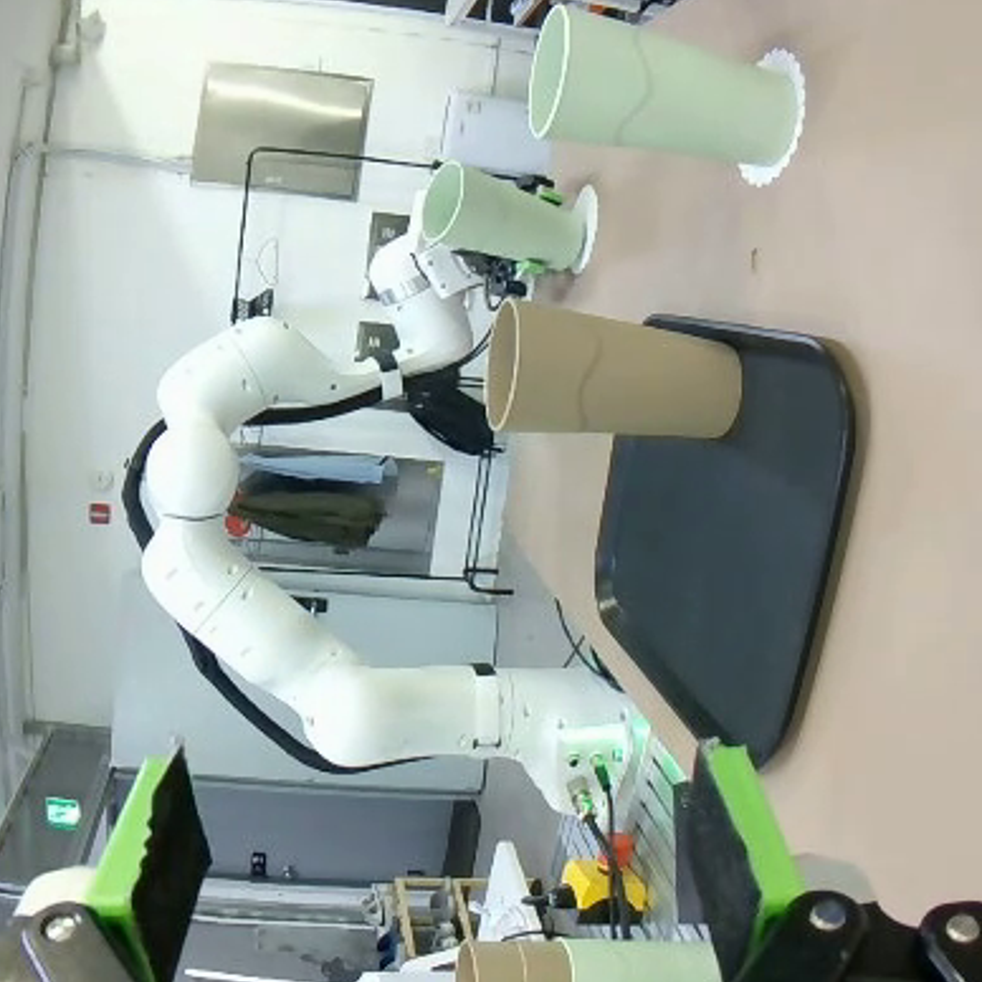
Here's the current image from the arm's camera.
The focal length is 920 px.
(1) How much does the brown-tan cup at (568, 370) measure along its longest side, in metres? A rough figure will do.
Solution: 0.17 metres
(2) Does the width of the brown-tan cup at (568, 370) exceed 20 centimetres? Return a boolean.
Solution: false
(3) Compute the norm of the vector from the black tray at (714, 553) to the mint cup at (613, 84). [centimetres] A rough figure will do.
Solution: 31 centimetres
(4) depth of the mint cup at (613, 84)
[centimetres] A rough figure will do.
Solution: 48 centimetres
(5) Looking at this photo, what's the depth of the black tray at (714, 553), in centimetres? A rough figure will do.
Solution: 60 centimetres
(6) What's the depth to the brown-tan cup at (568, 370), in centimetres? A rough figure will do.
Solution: 55 centimetres
